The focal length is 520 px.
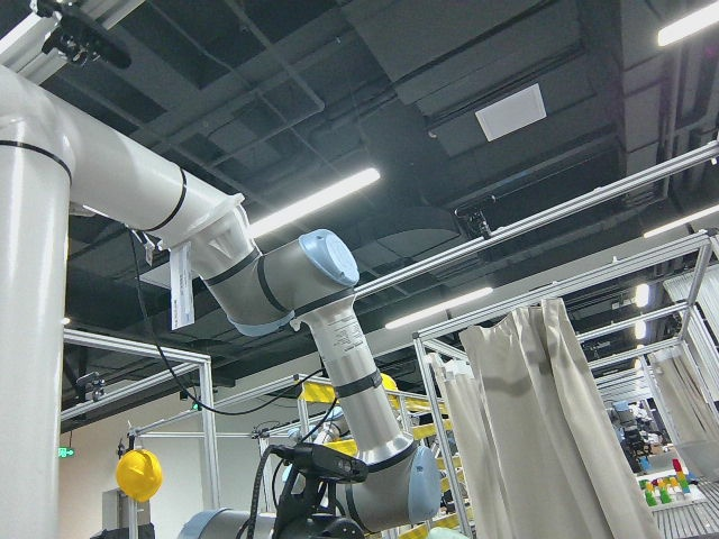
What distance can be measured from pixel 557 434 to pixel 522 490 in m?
0.249

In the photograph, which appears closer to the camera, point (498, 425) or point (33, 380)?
point (33, 380)

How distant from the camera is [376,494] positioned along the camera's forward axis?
33.32 inches

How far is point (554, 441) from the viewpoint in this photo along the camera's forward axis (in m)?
1.810

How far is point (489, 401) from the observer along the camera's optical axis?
2.041 meters

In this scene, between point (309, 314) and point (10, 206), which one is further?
point (309, 314)

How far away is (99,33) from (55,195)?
0.639ft

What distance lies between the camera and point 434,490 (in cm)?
87.9

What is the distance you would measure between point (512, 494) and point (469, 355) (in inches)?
21.29

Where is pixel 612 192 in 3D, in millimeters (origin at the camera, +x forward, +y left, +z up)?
(1424, -691, 206)

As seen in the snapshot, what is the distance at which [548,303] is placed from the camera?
1.986m

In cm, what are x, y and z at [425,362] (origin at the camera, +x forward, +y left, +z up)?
(225.4, -27.9, -41.0)

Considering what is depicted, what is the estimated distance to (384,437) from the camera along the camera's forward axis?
2.866 feet

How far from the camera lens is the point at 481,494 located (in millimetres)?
2211

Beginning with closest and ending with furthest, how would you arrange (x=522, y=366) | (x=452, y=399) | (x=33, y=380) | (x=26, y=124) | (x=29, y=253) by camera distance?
(x=33, y=380), (x=29, y=253), (x=26, y=124), (x=522, y=366), (x=452, y=399)

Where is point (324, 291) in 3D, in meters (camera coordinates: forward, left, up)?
(0.897, 0.064, -0.041)

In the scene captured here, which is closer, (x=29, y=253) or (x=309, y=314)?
(x=29, y=253)

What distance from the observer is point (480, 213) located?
5.204 ft

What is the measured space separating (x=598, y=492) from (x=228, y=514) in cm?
152.6

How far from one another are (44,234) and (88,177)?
135mm

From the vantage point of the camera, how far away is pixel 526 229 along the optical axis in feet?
4.996

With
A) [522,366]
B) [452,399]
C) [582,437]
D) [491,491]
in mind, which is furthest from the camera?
[452,399]

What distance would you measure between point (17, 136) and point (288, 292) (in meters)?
0.457
